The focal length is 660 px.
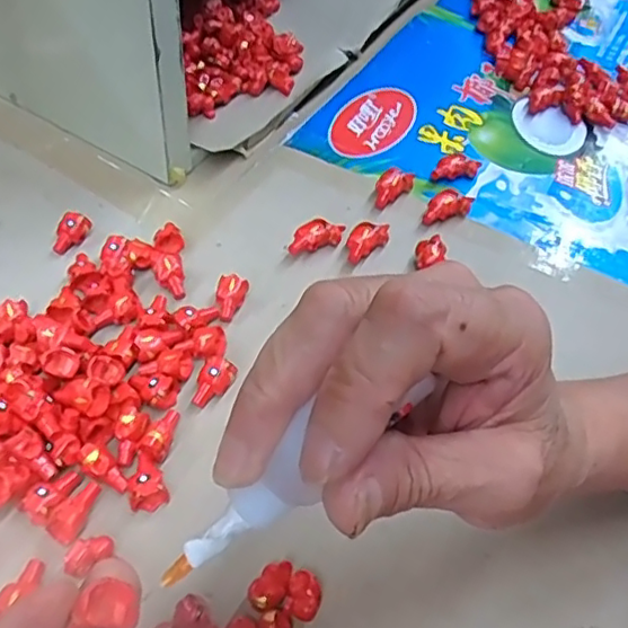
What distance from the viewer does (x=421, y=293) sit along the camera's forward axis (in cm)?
14.9

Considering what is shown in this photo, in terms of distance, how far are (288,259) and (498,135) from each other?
20.9cm

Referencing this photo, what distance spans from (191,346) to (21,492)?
0.103 metres

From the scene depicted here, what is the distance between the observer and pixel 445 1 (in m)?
0.612

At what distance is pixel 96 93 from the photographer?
0.423 m

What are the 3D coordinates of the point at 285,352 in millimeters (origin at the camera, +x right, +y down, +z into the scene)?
(-7, 10, 165)

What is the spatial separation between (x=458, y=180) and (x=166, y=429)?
10.44 inches

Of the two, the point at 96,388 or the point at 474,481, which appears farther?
the point at 96,388

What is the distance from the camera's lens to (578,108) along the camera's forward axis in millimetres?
504

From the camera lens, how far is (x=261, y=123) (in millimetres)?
460

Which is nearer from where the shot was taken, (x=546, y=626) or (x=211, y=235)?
(x=546, y=626)

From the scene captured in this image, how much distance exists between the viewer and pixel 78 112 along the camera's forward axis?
0.447 meters

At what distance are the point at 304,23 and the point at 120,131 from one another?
0.199m

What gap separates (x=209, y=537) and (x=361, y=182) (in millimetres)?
313

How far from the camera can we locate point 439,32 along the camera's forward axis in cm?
58.8

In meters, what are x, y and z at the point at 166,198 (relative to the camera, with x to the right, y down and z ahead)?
(-0.096, -0.075, 0.429)

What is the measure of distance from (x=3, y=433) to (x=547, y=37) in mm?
516

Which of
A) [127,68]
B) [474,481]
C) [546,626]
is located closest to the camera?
[474,481]

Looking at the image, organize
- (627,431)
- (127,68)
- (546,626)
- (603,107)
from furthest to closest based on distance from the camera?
(603,107) → (127,68) → (546,626) → (627,431)

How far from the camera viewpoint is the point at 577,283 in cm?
40.3

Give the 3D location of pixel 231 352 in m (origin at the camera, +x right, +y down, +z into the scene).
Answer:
(-0.044, 0.020, 0.349)

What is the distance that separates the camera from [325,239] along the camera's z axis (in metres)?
0.397

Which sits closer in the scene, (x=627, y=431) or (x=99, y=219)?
(x=627, y=431)
